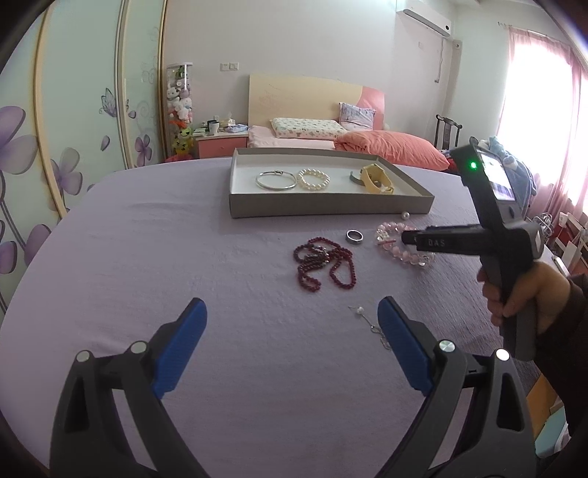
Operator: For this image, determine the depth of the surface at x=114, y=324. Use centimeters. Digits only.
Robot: 14.5
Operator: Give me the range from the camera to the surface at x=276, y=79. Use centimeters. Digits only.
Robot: 175.7
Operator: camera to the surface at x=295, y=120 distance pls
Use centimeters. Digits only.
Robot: 194.2
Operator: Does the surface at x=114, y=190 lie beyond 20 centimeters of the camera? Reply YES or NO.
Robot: YES
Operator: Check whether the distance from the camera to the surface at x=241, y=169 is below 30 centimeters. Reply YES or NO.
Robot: NO
